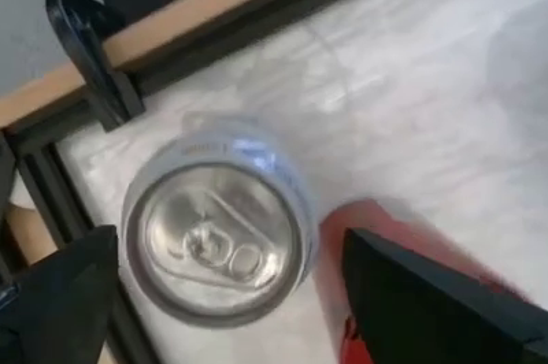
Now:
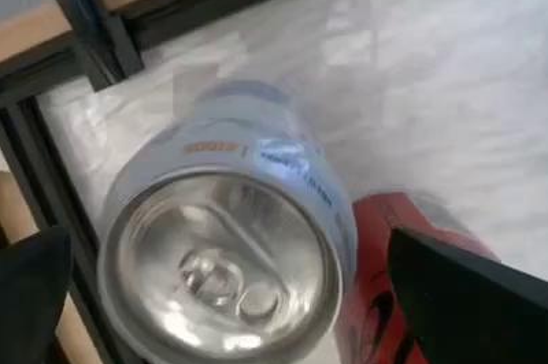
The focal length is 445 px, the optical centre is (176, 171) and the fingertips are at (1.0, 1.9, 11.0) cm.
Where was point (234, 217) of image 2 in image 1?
[222, 197]
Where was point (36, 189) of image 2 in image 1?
[59, 222]
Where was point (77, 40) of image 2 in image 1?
[90, 92]
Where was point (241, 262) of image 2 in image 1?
[230, 230]
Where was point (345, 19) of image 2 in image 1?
[313, 58]
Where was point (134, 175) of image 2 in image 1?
[145, 176]
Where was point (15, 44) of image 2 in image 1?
[37, 100]
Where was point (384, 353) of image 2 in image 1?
[351, 310]
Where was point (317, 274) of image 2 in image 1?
[286, 233]
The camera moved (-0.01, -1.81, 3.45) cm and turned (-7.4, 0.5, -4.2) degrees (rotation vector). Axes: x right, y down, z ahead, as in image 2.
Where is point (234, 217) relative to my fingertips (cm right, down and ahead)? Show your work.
Match in image 1: (222, 197)
Lens distortion: small
With the camera's turn undone = (222, 197) rotated by (7.4, -0.5, 4.2) degrees = (218, 143)
Parallax in y = 143 - 217 = -74 px
Pixels from centre = 143 - 171 = -28 px
Depth = (focal length * move down - pixels from centre * move ahead) / parallax = (445 * (-1.81) - (-28) * 3.45) / (-74) = (-805.45 - (-96.6)) / (-74) = -708.85 / (-74) = 9.6 cm
Right of the camera = (x - centre x) * depth / focal length = (234 - 176) * 9.6 / 445 = 1.3 cm
Down from the camera = (y - centre y) * depth / focal length = (217 - 171) * 9.6 / 445 = 1.0 cm
From the fingertips = (right, down, depth) - fingertips = (1.3, 1.0, 9.6) - (1.0, 1.9, 11.0) = (0.3, -0.9, -1.4) cm
Would the fingertips close on that exact spot? maybe
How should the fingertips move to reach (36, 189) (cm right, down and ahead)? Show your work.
Match in image 1: (59, 222)
Lens distortion: small
With the camera's turn undone = (59, 222) rotated by (7.4, -0.5, 4.2) degrees = (54, 156)
Parallax in y = 156 - 189 = -33 px
Pixels from centre = 156 - 171 = -15 px
Depth = (focal length * move down - pixels from centre * move ahead) / parallax = (445 * (-1.81) - (-15) * 3.45) / (-33) = (-805.45 - (-51.75)) / (-33) = -753.7 / (-33) = 22.8 cm
Right of the camera = (x - centre x) * depth / focal length = (36 - 176) * 22.8 / 445 = -7.2 cm
Down from the camera = (y - centre y) * depth / focal length = (189 - 171) * 22.8 / 445 = 0.9 cm
From the fingertips = (right, down, depth) - fingertips = (-7.2, 0.9, 22.8) - (1.0, 1.9, 11.0) = (-8.2, -1.0, 11.8) cm
Would the fingertips close on that exact spot? no
